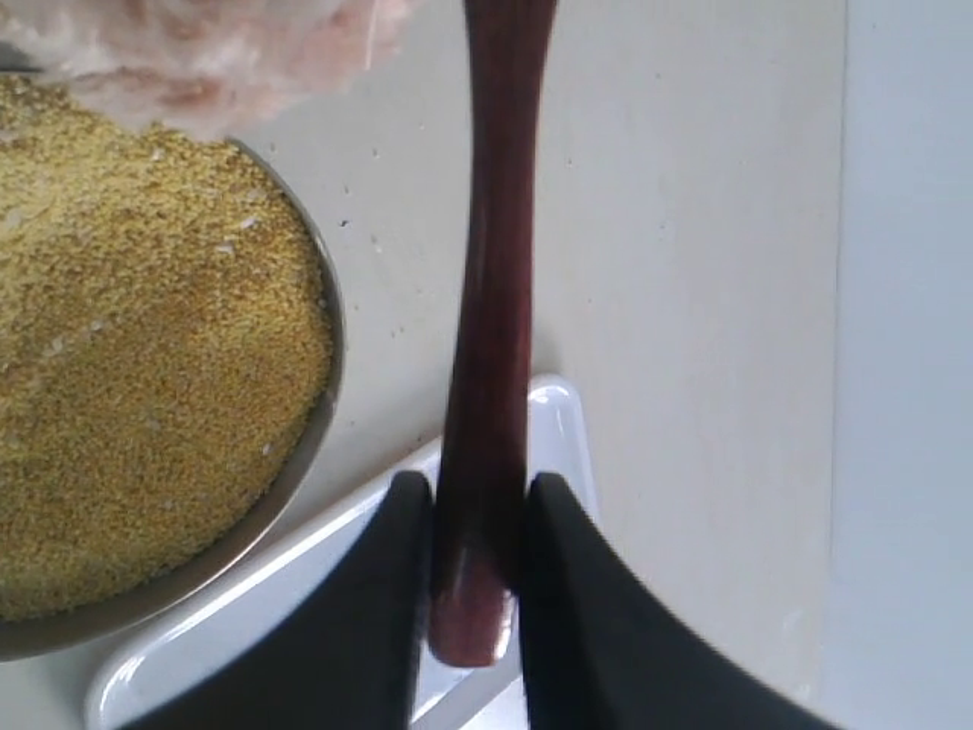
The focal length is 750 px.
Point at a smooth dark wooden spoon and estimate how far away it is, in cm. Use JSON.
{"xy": [508, 31], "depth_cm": 10.6}
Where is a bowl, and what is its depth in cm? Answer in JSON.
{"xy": [32, 637], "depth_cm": 20.4}
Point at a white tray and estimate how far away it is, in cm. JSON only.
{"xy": [224, 619], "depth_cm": 32.0}
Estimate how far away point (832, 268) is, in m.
0.547
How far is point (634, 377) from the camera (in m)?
0.444
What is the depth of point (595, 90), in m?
0.352
